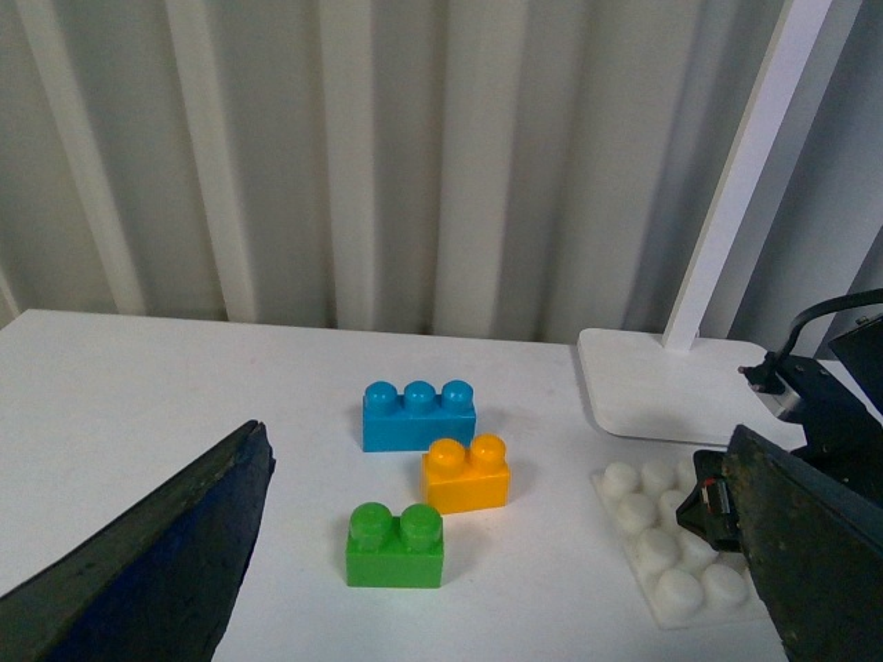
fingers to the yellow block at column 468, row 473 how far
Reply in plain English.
Distance from the fingertips to the yellow block at column 468, row 473: 32.5 centimeters.
